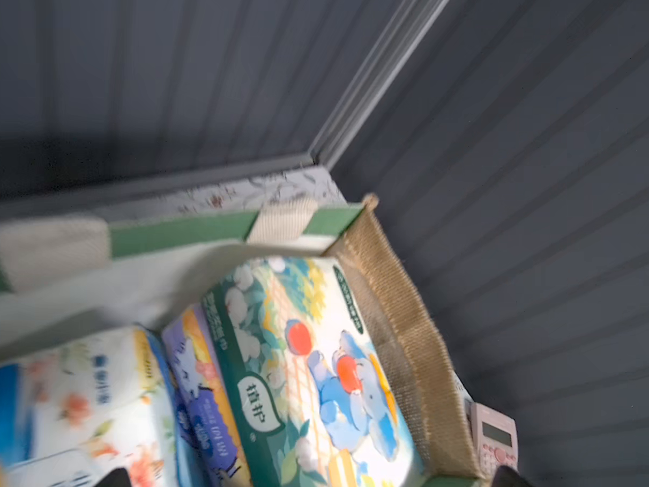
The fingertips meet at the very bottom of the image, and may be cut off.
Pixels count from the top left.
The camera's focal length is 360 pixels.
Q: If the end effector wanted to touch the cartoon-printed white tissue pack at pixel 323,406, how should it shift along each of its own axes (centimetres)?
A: The gripper should go 0.8 centimetres right, 5.5 centimetres down and 8.2 centimetres forward.
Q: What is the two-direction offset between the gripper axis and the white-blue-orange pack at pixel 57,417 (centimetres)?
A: The sideways and vertical offset from the gripper's axis to the white-blue-orange pack at pixel 57,417 is 11.5 centimetres left and 3.8 centimetres down.
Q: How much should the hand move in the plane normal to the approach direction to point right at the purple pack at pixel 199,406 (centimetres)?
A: To line the gripper up with the purple pack at pixel 199,406 in its own frame, it should move 6.6 centimetres left and 7.3 centimetres down.
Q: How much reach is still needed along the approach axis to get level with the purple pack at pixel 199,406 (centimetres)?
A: That'd be 9.9 centimetres.
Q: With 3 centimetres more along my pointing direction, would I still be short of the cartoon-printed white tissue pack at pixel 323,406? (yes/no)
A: Yes.
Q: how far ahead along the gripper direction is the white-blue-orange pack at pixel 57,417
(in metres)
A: The white-blue-orange pack at pixel 57,417 is 0.058 metres ahead.
